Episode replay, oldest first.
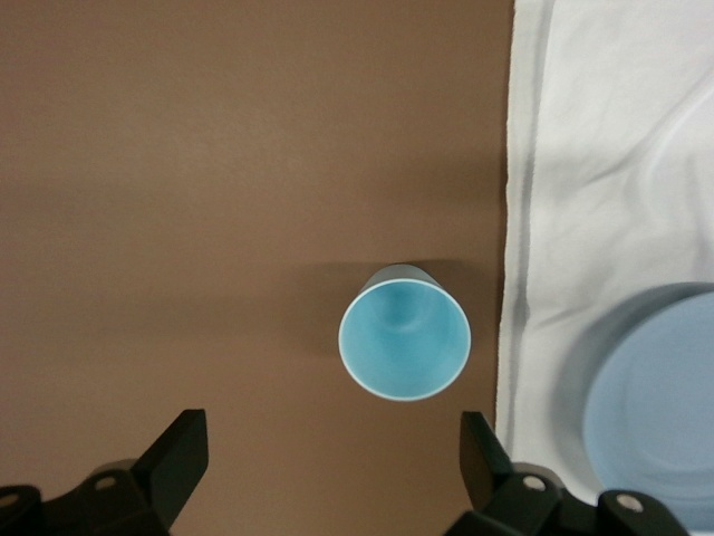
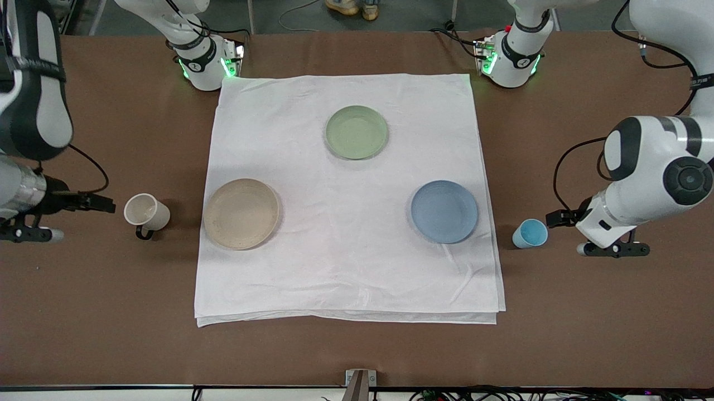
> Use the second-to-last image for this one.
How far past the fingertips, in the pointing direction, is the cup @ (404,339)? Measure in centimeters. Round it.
16
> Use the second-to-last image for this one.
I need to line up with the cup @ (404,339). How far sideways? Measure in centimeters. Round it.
right 4
